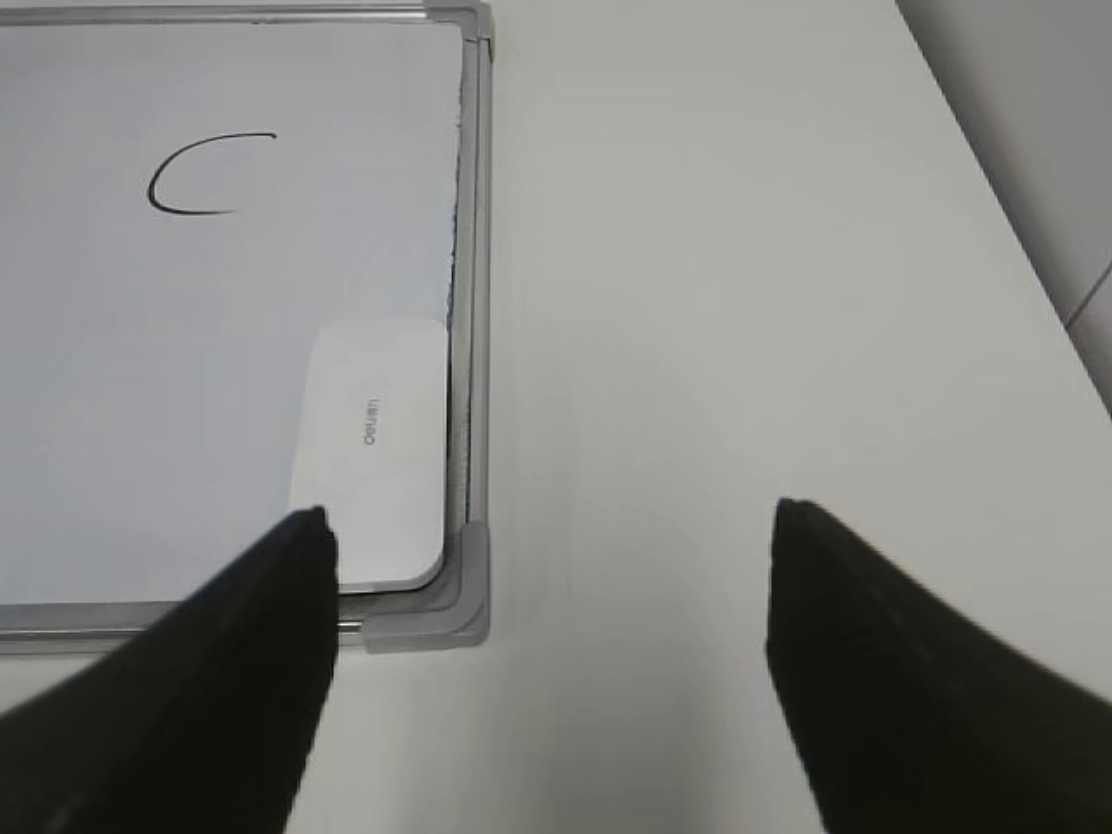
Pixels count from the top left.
1. What distance is the eraser at x=372, y=447 from the camera at?
a: 73.3 cm
b: 35.8 cm
c: 150.0 cm
b
2. How wide does the hand have to open to take the eraser at x=372, y=447?
a: 10.6 cm
b: 6.6 cm
b
3. camera to the white counter at x=730, y=311 distance pls
a: 43.6 cm
b: 206.2 cm
c: 94.8 cm
a
4. Roughly how far is the eraser at x=372, y=447 from the white counter at x=730, y=311 in the actual scene?
a: 6.3 cm
b: 11.0 cm
c: 19.4 cm
d: 3.6 cm
c
